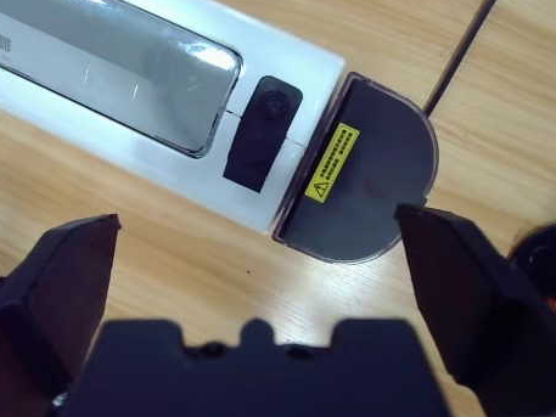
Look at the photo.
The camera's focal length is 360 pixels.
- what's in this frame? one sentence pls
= A white appliance with a shiny panel and a dark rounded end carrying a yellow warning label lies on a light wood surface, with dark gripper parts along the bottom and sides of the view.
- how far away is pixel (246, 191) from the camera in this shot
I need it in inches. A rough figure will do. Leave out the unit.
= 7
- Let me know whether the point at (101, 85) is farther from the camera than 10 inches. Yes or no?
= no
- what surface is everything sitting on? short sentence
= It's on a light wood-grain surface.
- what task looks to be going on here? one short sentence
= The gripper is positioned near a white appliance, but the exact task isn't clear from this frame.
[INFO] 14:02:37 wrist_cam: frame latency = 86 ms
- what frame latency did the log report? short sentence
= The log reported a frame latency of 86 ms.
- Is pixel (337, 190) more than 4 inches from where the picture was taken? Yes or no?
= yes
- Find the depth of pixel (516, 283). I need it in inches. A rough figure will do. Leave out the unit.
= 3
